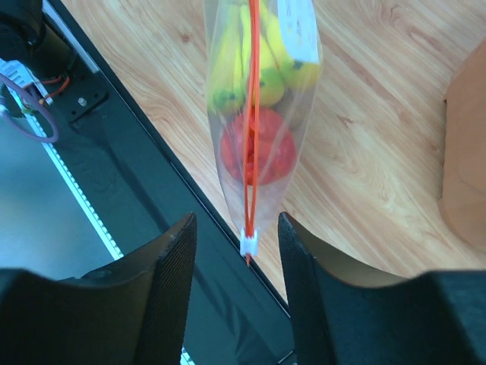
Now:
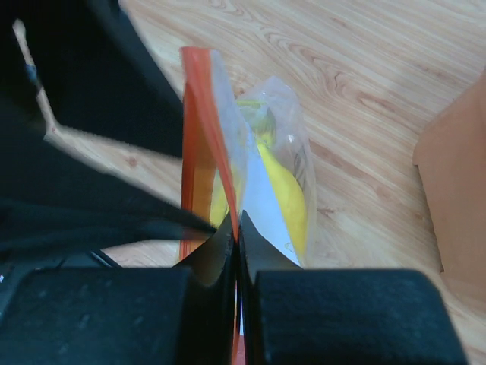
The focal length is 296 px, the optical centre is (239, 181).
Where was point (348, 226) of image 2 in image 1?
[363, 138]
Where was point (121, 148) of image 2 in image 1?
[179, 25]
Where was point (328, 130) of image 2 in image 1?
[370, 52]
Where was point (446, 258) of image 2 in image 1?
[448, 177]
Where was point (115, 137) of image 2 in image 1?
out of view
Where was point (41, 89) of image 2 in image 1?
out of view
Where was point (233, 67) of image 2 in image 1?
out of view
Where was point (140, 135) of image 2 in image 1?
out of view
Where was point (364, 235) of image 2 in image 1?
[375, 149]
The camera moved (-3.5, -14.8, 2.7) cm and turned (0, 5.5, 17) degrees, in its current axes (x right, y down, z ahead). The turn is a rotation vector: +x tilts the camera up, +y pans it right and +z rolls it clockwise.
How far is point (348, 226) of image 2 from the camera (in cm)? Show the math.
Match in image 1: (363, 138)
Lens distortion: small
Without the rotation = (363, 138) rotated by (0, -5.5, -17) degrees = (314, 110)
Shift in y = 110 − 226 = -116 px
Pixels from centre = 110 − 181 = -71 px
Depth = (focal length × move down − pixels from centre × move ahead) / shift = (296 × (-14.8) − (-71) × 2.7) / (-116) = (-4380.8 − (-191.7)) / (-116) = -4189.1 / (-116) = 36.1 cm
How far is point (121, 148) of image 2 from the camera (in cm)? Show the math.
Match in image 1: (179, 25)
Lens distortion: small
Without the rotation = (179, 25) rotated by (0, -5.5, -17) degrees = (104, 49)
Shift in y = 49 − 148 = -99 px
Pixels from centre = 49 − 181 = -132 px
Depth = (focal length × move down − pixels from centre × move ahead) / shift = (296 × (-14.8) − (-132) × 2.7) / (-99) = (-4380.8 − (-356.4)) / (-99) = -4024.4 / (-99) = 40.7 cm
